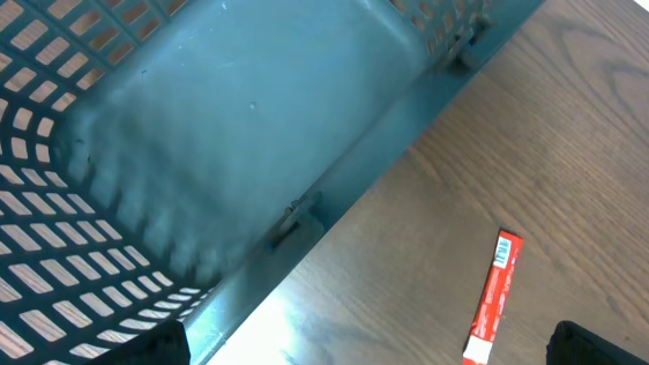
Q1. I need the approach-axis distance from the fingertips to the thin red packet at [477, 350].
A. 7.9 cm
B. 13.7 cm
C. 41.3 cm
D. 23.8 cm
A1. D. 23.8 cm

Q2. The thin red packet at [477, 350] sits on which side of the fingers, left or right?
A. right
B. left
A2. A. right

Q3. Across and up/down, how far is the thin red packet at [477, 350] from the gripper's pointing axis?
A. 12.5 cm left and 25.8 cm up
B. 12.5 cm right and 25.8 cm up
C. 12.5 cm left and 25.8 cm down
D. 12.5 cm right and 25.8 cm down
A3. D. 12.5 cm right and 25.8 cm down

